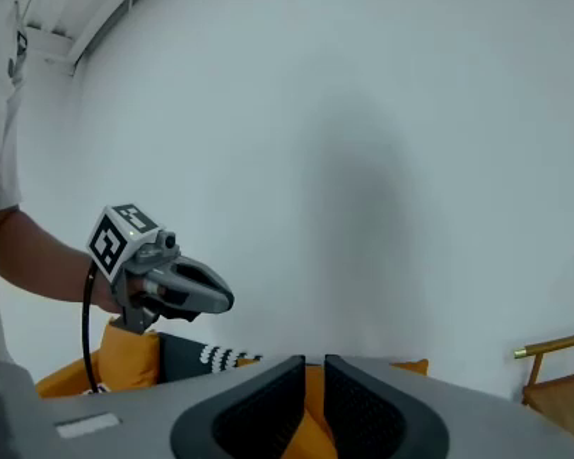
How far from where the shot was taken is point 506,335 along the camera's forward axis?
338 millimetres

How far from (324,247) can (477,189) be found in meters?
0.413

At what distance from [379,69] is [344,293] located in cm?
60.7

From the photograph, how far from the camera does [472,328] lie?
0.386 meters

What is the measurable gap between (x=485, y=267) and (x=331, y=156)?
484 mm

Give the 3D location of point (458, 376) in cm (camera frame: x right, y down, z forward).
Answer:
(48.3, 41.7, 39.7)

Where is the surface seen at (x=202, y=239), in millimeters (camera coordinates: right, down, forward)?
(-306, 32, 763)

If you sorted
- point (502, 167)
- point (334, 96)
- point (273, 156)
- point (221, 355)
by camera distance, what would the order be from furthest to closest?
point (221, 355), point (273, 156), point (334, 96), point (502, 167)

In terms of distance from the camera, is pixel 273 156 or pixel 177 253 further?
pixel 273 156

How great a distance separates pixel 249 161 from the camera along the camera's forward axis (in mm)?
646

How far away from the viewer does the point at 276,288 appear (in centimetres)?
63.9

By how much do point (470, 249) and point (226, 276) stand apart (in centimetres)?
73.2

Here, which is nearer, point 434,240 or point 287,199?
point 434,240

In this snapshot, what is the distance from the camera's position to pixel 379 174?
1.586 ft

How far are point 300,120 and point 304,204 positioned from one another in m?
0.233

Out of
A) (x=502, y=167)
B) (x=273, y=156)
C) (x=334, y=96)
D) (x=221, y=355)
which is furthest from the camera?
(x=221, y=355)

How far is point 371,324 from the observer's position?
0.513 meters

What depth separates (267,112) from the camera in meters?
0.607

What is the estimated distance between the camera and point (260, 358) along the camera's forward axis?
0.688 meters

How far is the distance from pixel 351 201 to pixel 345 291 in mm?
243

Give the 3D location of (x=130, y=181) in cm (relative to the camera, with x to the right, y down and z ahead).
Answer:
(-78.0, -25.1, 96.7)

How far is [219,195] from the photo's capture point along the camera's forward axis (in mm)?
710

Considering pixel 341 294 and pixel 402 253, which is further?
pixel 341 294
